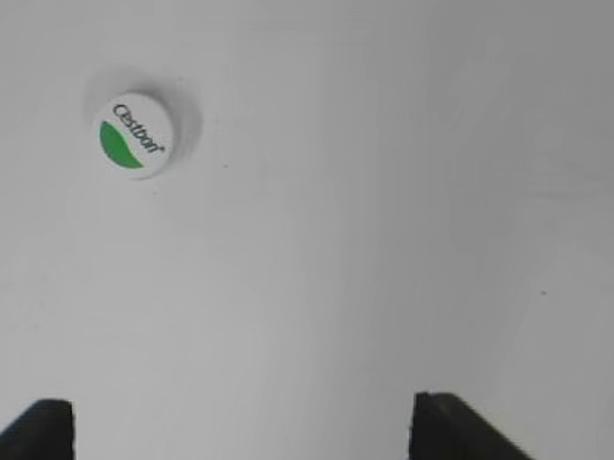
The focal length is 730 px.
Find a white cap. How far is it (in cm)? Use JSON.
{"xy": [132, 125], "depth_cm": 25.8}
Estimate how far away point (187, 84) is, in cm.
26.5
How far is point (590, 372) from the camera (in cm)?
27.5
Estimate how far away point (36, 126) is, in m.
0.270
